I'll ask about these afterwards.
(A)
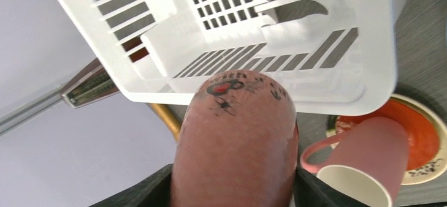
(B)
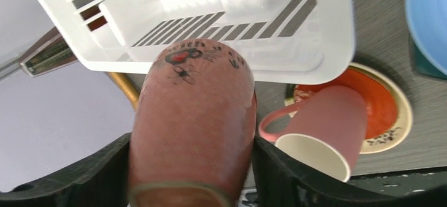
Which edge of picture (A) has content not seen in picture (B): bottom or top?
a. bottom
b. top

b

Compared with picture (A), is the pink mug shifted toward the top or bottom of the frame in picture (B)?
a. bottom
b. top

b

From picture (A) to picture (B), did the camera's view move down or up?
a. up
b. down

b

